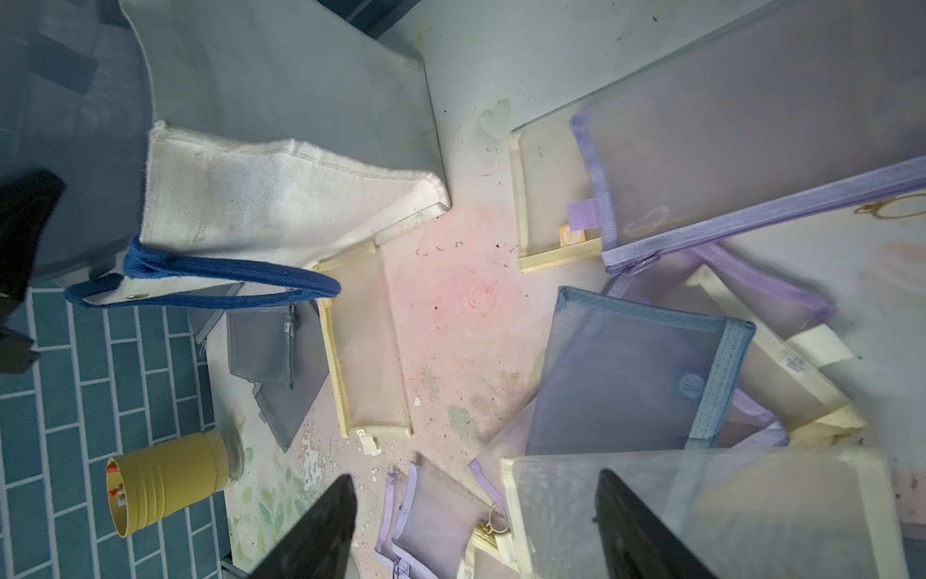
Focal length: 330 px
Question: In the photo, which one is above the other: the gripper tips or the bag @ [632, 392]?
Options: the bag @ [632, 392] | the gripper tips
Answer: the bag @ [632, 392]

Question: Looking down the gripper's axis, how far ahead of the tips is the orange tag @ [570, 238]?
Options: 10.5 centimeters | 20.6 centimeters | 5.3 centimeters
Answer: 20.6 centimeters

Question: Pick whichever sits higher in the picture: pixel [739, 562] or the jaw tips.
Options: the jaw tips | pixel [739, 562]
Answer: the jaw tips

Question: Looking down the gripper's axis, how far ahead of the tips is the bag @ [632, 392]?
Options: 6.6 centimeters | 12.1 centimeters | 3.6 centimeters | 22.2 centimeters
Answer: 12.1 centimeters

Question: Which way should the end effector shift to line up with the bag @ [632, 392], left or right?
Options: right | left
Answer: right

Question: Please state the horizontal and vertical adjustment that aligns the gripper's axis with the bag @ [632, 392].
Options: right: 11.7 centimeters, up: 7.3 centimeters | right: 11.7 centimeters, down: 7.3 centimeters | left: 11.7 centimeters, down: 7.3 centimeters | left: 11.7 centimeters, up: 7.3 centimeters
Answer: right: 11.7 centimeters, down: 7.3 centimeters

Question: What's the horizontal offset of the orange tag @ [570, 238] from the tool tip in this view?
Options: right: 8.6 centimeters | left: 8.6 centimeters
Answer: right: 8.6 centimeters

